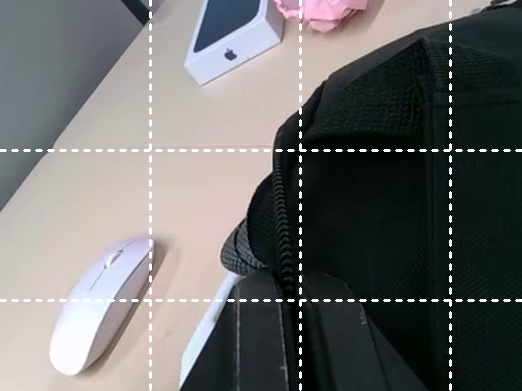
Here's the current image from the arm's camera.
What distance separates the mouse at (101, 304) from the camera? 35.5 cm
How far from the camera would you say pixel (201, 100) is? 50.6 cm
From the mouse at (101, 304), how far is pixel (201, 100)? 22.8 cm
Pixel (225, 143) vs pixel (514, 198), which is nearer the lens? pixel (514, 198)
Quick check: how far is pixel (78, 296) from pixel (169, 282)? 7.2 cm
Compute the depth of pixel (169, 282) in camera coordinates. 36.1 cm
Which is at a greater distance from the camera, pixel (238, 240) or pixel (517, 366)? pixel (238, 240)
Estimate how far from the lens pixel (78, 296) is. 37.7 cm
